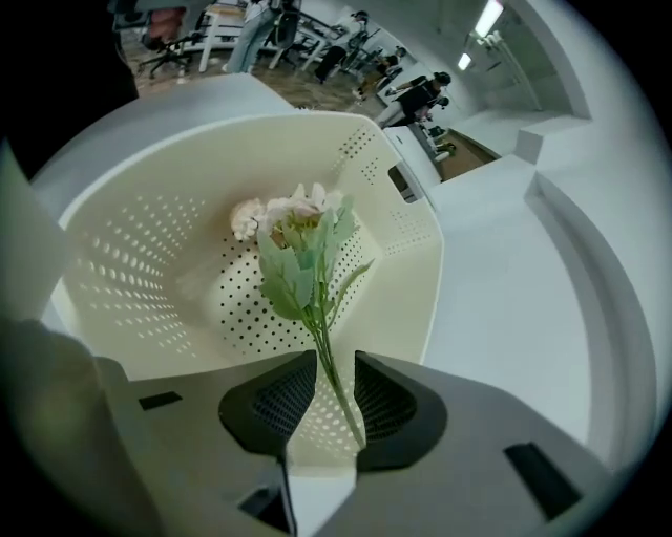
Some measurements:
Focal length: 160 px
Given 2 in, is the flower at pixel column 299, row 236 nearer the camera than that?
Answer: no
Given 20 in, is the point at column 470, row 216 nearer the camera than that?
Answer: no
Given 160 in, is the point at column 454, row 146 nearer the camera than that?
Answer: yes
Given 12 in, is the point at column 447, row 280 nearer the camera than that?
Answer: no
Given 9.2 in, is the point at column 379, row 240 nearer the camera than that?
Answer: no
